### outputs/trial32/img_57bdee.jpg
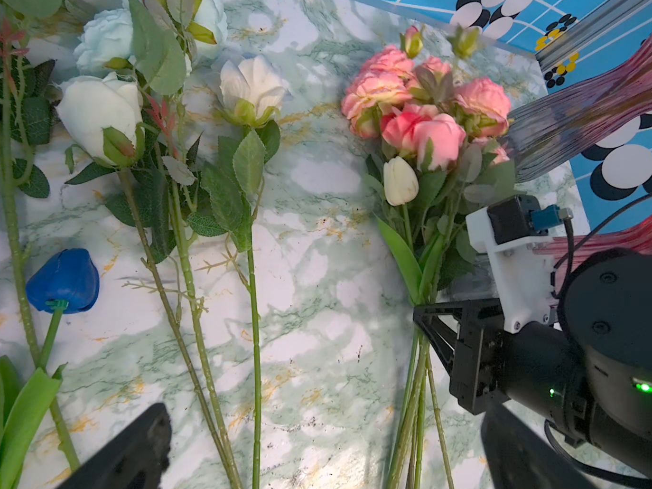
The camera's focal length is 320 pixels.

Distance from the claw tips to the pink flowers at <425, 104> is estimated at 13 inches.
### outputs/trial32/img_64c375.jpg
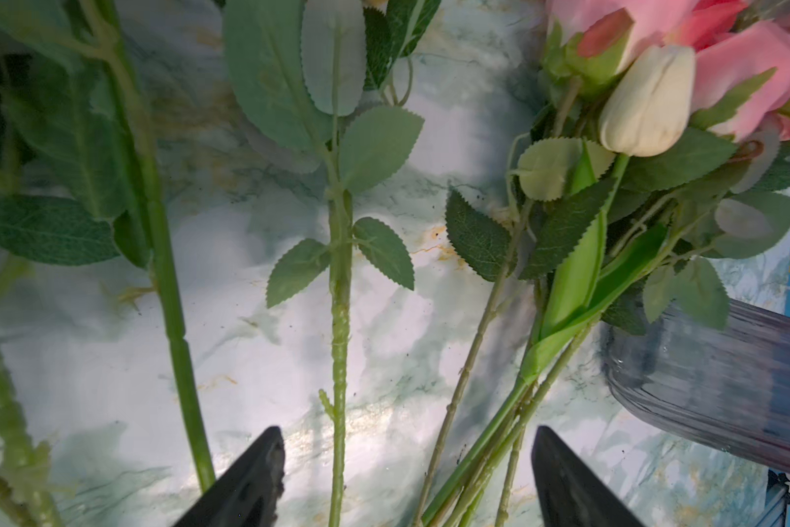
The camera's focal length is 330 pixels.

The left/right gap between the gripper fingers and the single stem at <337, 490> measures 1 inch to the left.
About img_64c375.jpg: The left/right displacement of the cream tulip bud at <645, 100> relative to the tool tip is 4 inches to the right.
